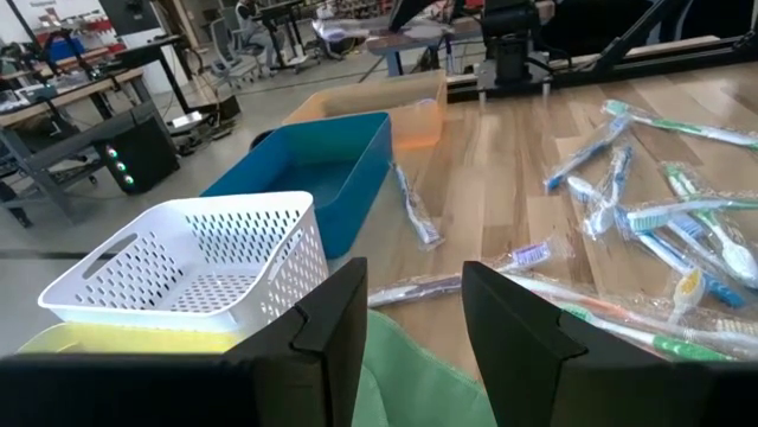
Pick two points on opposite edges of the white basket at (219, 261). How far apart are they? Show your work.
Physical size ≈ 21.4 cm
Edge pixels: (61, 277), (323, 258)
Apparent size = √((323 - 61)² + (277 - 258)²) = 263 px
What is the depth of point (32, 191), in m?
3.179
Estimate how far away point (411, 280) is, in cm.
34.5
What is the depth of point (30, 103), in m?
2.660
